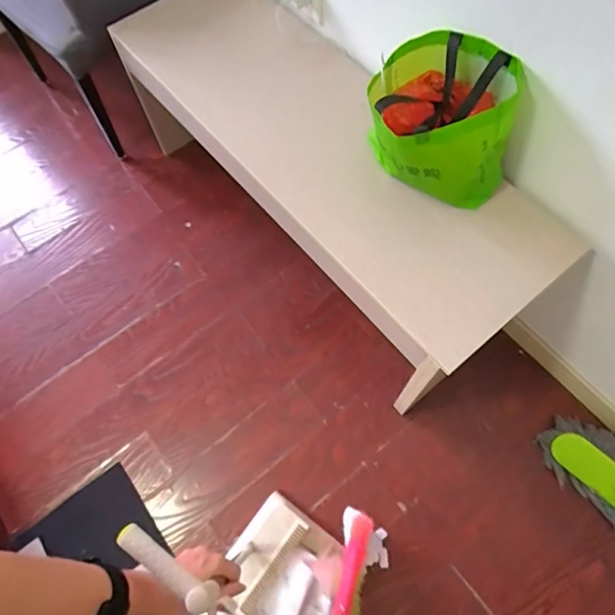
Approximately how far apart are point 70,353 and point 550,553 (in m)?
1.419

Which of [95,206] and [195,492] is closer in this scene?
[195,492]

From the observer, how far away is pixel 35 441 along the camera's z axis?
1325 millimetres

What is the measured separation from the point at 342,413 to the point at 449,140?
768 millimetres

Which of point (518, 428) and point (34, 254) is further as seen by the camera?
point (34, 254)

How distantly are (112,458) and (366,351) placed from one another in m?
0.773

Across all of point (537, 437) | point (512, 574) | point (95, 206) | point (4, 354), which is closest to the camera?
point (512, 574)

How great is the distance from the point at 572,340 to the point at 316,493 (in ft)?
2.550

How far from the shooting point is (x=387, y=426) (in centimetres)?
128.3

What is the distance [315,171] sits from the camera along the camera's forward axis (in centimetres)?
167.1

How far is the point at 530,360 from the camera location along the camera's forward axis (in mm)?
1311

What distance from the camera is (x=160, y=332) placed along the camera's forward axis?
1433 millimetres

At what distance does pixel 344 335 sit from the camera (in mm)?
1407

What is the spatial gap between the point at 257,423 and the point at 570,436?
0.843 meters

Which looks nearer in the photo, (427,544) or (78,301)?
(427,544)

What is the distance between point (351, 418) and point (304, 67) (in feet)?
3.328

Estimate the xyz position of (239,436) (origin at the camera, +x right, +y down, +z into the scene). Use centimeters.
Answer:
(-18.9, 36.1, 130.3)

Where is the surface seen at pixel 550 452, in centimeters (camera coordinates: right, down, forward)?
(65.1, 38.9, 125.1)

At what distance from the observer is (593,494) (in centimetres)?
120.3

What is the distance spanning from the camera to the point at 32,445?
1318 millimetres

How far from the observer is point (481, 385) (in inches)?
52.25

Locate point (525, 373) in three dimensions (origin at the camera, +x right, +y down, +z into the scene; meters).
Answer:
(0.609, 0.183, 1.305)

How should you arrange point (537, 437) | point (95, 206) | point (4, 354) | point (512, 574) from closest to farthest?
point (512, 574)
point (537, 437)
point (4, 354)
point (95, 206)
